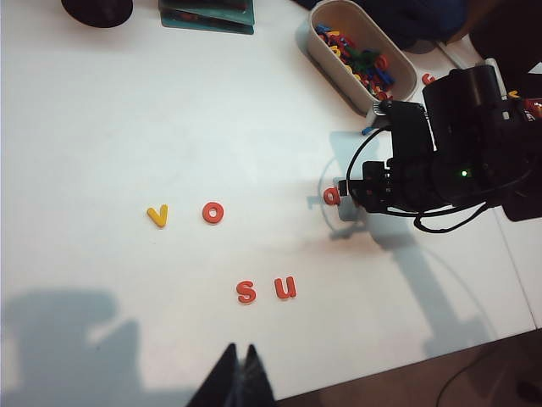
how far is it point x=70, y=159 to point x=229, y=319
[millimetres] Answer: ~240 mm
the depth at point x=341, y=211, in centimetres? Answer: 50.8 cm from the camera.
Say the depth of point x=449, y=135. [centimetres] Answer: Estimated at 33.8 cm.
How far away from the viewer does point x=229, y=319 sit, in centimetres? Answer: I'd say 41.2 cm.
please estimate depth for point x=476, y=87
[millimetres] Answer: 318 mm.
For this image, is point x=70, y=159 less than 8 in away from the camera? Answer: no
